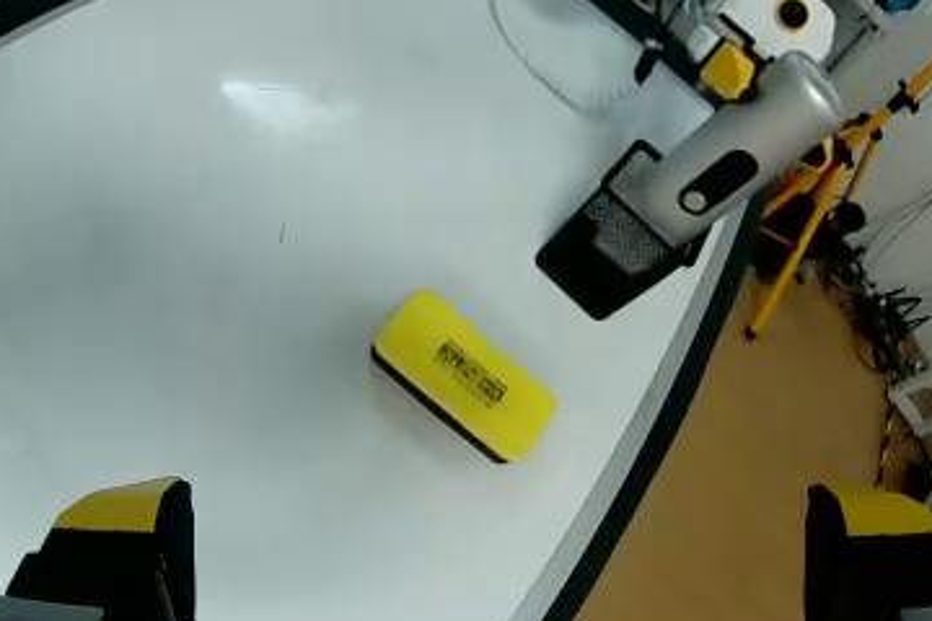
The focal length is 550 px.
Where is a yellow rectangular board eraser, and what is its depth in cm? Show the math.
Position in the image: (495, 404)
Endpoints: (395, 317), (537, 441)
Span in the image = sqrt((537 - 395)^2 + (441 - 317)^2) = 189 px
Actual span: about 10.9 cm
Depth = focal length * actual span / span in the image = 550 * 10.9 / 189 = 31.7 cm
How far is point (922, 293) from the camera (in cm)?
214.7
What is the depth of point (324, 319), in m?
0.31
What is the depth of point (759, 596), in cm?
120.6
